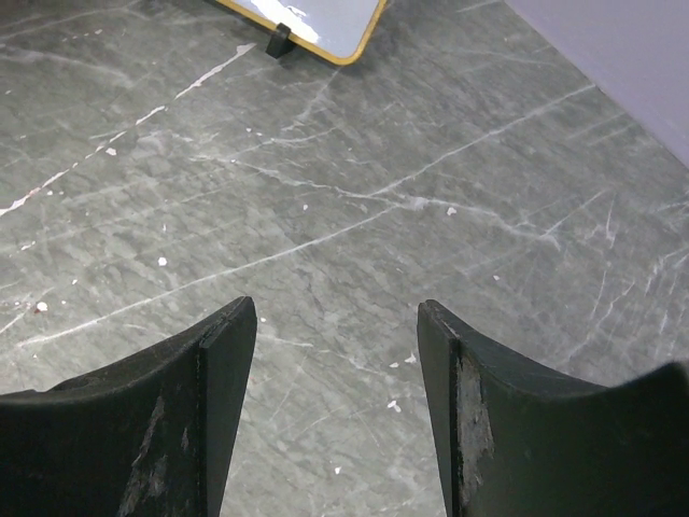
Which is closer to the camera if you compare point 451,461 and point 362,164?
Point 451,461.

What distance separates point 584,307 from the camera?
~40.9 cm.

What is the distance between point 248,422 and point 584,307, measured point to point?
~32.7 cm.

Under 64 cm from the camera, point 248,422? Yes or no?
Yes.

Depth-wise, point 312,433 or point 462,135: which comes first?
Point 312,433.

